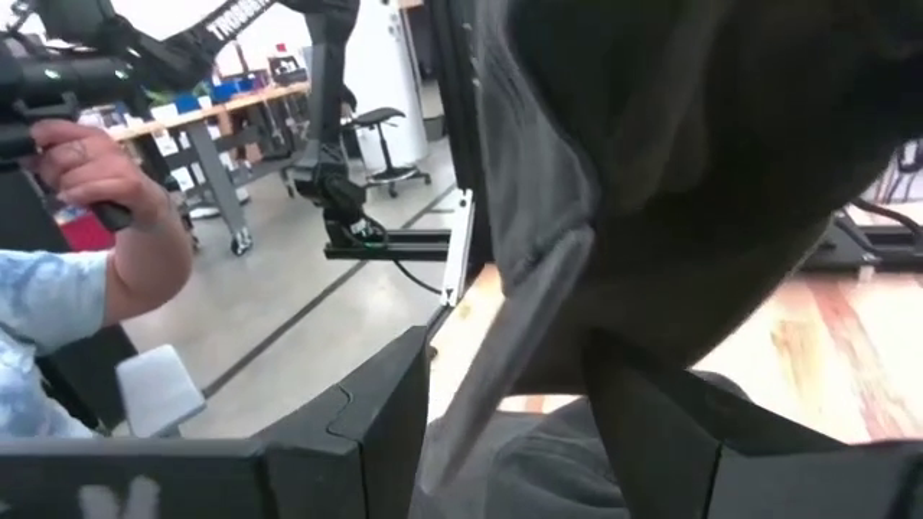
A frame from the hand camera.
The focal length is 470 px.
Q: Would you say the grey hat is left or right of the gripper?
1: left
2: right
A: 2
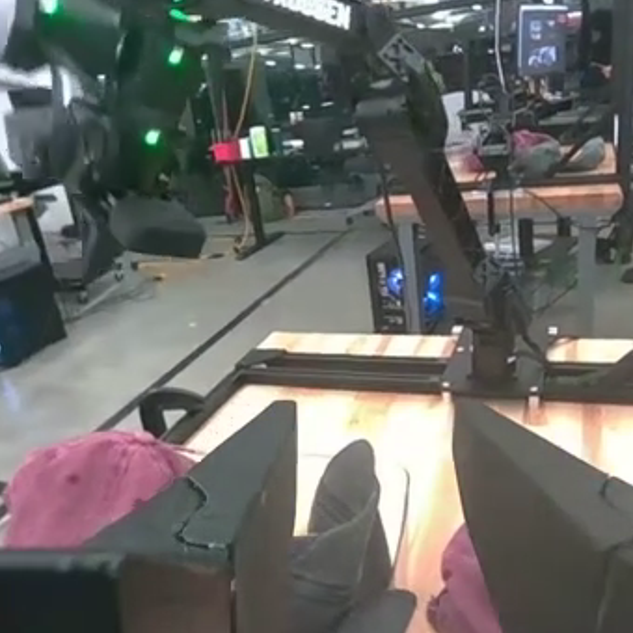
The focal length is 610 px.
Q: Would you say the maroon cloth at (462, 617) is left or right of the gripper?
1: left
2: right
A: 2
